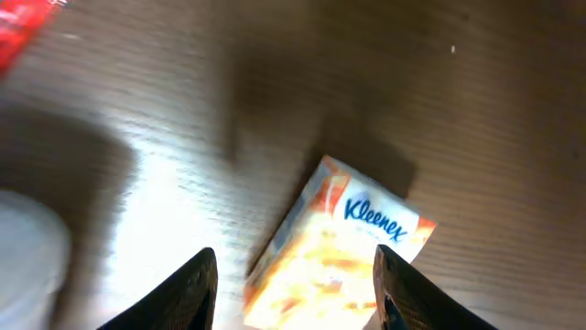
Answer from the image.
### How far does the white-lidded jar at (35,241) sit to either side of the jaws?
8.9 centimeters left, more or less.

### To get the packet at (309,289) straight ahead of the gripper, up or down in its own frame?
You'd move down.

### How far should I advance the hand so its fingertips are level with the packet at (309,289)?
2.4 centimeters along the approach axis.

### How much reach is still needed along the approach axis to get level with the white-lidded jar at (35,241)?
0.9 centimeters from the fingertips.

